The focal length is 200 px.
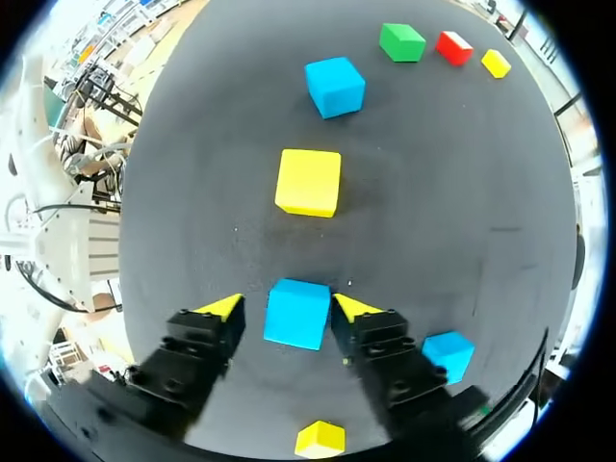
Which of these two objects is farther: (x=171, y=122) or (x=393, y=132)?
(x=171, y=122)

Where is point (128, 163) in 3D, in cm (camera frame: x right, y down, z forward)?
(-18.2, -6.7, 16.3)

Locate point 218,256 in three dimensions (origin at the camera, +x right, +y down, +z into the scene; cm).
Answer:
(-5.3, 2.3, 13.5)

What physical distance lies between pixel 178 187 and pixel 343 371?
189mm

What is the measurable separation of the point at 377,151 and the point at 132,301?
0.259 metres

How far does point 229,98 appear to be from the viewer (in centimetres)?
14.4

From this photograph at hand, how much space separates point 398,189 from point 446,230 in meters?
0.046

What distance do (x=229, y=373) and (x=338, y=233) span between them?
142mm

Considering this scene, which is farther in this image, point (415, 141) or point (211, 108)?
point (211, 108)

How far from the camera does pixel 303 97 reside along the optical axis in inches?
5.26

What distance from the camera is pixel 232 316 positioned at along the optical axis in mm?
88

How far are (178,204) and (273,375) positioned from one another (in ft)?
0.502

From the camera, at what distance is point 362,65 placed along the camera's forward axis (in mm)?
128

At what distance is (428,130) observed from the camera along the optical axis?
4.58 inches

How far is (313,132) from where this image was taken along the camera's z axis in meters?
0.130

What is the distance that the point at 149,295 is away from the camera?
145mm

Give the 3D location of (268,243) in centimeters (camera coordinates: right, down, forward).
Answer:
(-1.6, 1.3, 13.0)

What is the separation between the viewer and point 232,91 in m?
0.145

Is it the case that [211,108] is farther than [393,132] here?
Yes

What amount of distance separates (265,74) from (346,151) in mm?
103

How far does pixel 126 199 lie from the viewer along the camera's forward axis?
158mm
